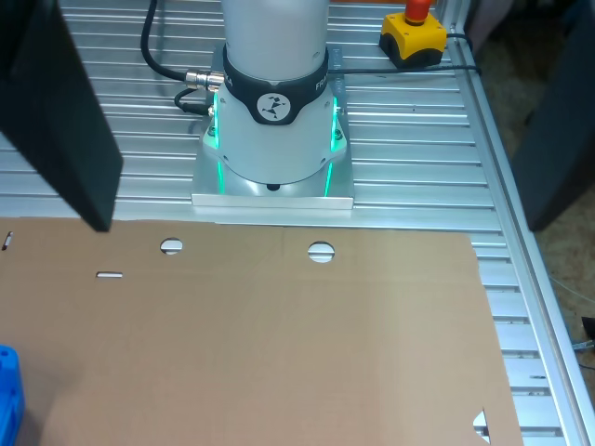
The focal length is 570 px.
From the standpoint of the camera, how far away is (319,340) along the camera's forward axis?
0.588 meters

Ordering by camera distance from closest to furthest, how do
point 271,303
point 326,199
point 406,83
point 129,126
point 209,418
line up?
point 209,418 < point 271,303 < point 326,199 < point 129,126 < point 406,83

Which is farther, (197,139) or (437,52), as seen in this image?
(437,52)

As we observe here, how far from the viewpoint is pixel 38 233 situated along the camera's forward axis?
0.659 m

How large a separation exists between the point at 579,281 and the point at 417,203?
129.1cm

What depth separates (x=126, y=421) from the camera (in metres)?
0.524

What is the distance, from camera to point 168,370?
55.9 cm

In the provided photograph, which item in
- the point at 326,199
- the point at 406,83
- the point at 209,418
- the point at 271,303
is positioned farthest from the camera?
the point at 406,83

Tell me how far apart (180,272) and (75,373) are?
146mm

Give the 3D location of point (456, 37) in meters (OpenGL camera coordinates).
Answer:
(0.268, 0.315, -0.988)

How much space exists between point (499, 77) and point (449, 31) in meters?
1.622

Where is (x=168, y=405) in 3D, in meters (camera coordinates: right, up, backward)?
(-0.122, -0.171, -0.536)

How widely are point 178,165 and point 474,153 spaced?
0.400 meters

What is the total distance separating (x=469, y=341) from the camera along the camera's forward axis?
23.51 inches

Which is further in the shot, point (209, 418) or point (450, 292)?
point (450, 292)

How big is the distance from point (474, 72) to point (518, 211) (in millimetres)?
297

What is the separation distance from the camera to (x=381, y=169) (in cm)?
76.3

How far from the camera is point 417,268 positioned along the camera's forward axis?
656 mm

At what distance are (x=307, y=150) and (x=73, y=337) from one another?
0.315 metres

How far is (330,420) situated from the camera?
0.534 meters

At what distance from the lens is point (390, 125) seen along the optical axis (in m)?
0.823

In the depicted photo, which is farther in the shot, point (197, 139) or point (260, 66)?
point (197, 139)

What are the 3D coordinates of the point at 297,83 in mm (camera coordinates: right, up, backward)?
(-3, 132, -547)
